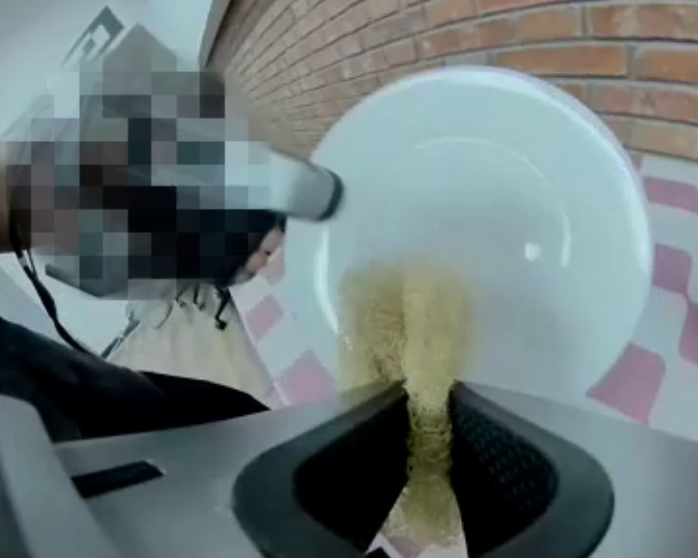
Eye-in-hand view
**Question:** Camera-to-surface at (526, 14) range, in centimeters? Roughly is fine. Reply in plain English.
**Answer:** Depth: 28 cm.

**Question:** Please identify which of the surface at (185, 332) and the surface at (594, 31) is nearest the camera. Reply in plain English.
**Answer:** Should be the surface at (594, 31).

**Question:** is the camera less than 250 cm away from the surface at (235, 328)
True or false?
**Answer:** true

